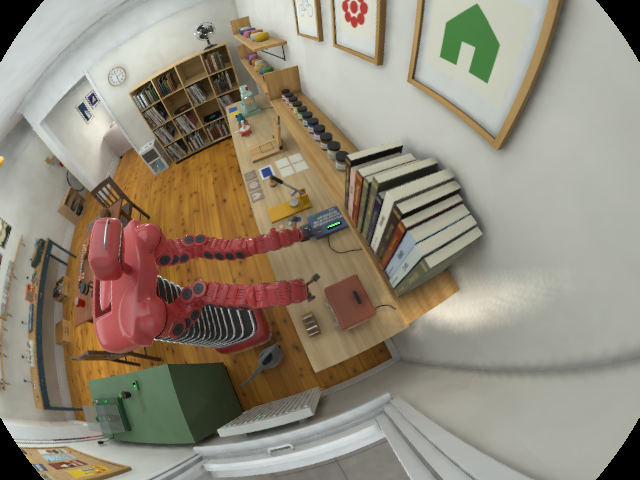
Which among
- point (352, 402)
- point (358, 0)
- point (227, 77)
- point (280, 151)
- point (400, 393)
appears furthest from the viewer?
point (227, 77)

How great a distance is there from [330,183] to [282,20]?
3.535 ft

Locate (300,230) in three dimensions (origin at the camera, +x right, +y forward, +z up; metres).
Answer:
(-0.095, 1.070, 0.046)

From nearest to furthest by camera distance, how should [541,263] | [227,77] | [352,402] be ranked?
1. [541,263]
2. [352,402]
3. [227,77]

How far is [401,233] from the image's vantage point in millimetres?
407

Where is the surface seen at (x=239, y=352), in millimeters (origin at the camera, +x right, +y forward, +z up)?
(-687, 1627, -960)

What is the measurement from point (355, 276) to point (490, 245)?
0.609 metres

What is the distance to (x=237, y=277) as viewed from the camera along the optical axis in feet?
6.557

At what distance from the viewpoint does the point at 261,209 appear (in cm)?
137.1

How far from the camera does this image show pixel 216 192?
8.309ft

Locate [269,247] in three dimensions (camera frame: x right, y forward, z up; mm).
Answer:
(-226, 969, -34)

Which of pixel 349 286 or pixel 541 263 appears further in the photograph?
pixel 349 286

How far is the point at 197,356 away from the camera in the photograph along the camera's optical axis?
165.0 cm

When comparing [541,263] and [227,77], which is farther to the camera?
[227,77]

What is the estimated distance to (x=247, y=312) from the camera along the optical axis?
5.160 feet

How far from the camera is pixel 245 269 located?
2031mm

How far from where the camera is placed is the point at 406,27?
293mm

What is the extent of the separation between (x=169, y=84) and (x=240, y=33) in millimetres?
1252

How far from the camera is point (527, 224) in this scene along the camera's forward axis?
0.273 meters

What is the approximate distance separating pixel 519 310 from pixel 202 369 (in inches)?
68.80

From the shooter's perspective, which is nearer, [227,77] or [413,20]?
[413,20]

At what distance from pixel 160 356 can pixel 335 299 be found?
209.8cm

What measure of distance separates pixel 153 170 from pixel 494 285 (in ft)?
13.680
